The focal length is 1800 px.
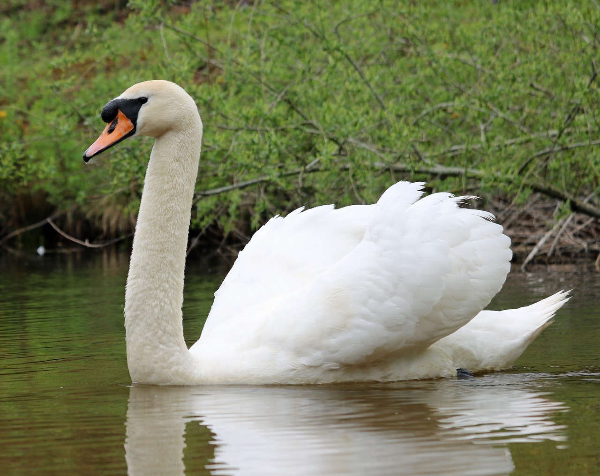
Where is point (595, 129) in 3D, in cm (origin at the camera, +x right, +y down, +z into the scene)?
(270, -99, 1644)

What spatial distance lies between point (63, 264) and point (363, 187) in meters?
6.26

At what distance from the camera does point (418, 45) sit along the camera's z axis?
19.4 meters

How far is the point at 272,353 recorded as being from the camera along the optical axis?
30.6 feet

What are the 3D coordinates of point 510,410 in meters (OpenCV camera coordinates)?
(0.93, 0.76, 7.93)

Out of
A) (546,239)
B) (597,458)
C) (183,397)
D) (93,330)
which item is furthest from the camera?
(546,239)

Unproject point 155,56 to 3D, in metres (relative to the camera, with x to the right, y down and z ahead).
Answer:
(-2.68, -3.36, 33.31)

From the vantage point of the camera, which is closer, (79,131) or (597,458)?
(597,458)

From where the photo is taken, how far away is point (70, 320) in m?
14.3

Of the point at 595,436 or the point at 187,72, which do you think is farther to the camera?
the point at 187,72

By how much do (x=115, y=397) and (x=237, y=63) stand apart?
9508 millimetres

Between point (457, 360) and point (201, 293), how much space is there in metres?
7.42

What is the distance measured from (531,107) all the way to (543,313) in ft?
24.1

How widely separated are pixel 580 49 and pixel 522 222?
5.45m

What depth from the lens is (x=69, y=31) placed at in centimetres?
4456

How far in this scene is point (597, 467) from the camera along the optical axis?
612 cm

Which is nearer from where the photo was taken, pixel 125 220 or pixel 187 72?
pixel 187 72

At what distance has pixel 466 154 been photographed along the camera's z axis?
16734mm

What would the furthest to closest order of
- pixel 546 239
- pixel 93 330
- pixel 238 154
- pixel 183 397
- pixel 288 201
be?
pixel 288 201
pixel 546 239
pixel 238 154
pixel 93 330
pixel 183 397

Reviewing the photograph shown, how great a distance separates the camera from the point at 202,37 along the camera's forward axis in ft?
118

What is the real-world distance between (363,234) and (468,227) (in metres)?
1.19

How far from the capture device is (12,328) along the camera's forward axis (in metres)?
13.5

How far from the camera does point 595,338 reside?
450 inches
